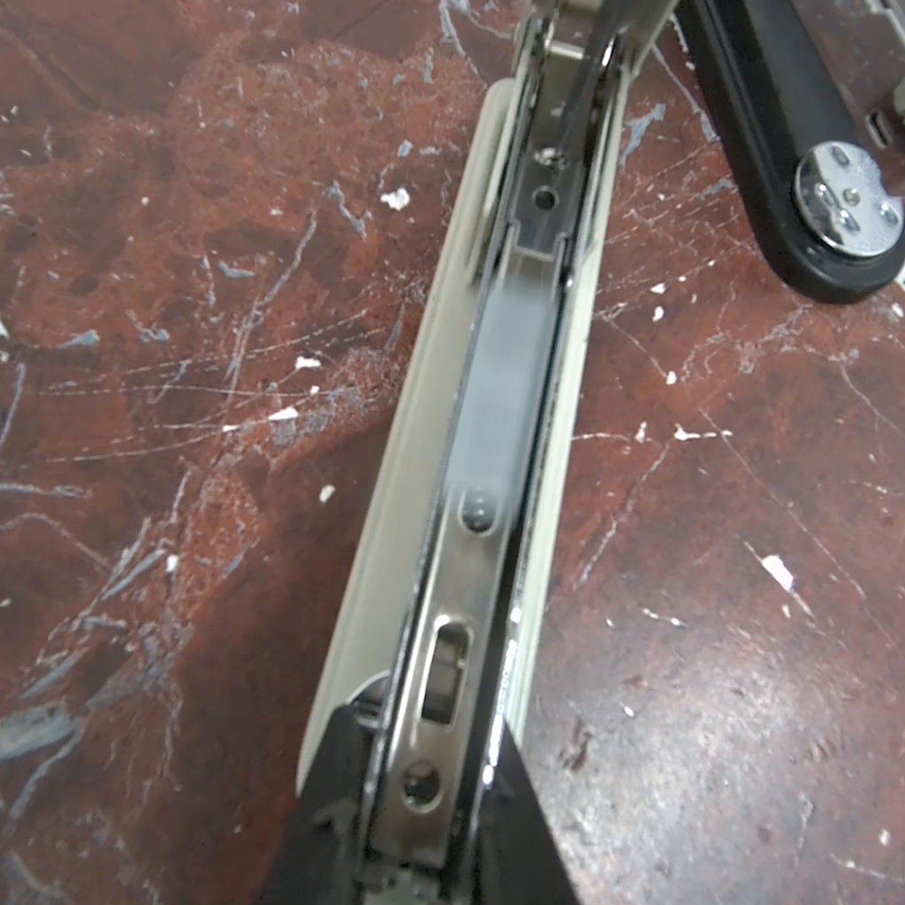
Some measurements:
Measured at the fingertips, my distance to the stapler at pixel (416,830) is 28 millimetres.
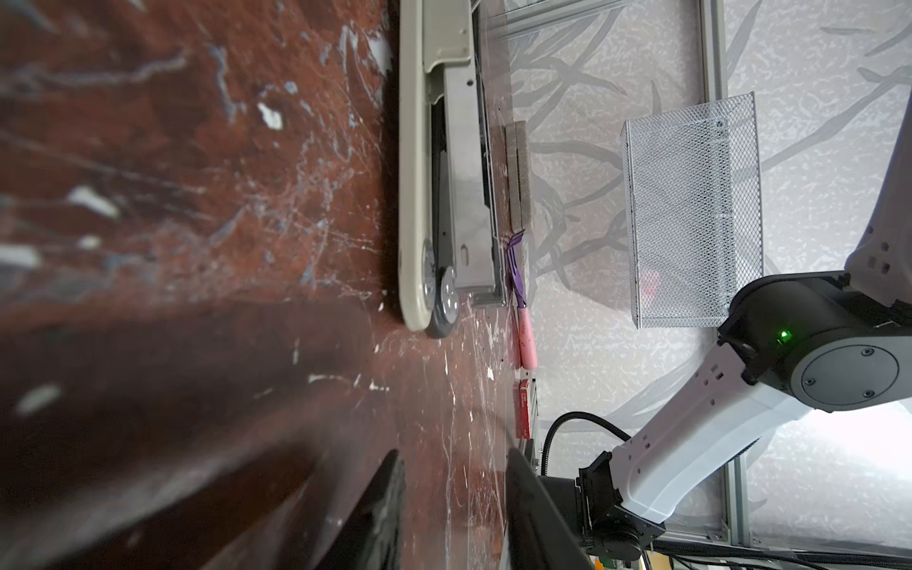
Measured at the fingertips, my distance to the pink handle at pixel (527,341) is 427 millimetres.
